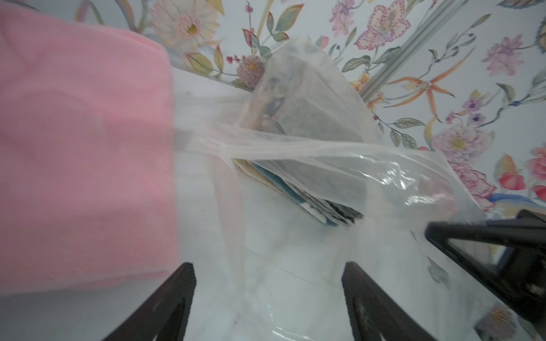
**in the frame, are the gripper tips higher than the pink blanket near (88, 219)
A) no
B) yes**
A) no

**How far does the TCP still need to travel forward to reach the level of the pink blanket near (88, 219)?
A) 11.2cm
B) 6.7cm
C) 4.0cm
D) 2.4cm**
B) 6.7cm

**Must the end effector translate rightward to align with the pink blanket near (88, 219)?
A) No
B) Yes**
A) No

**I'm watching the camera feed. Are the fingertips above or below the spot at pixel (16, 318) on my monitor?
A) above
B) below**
A) above

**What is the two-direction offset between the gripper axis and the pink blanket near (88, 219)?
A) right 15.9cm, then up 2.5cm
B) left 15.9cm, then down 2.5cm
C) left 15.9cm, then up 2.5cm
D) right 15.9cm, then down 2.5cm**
B) left 15.9cm, then down 2.5cm

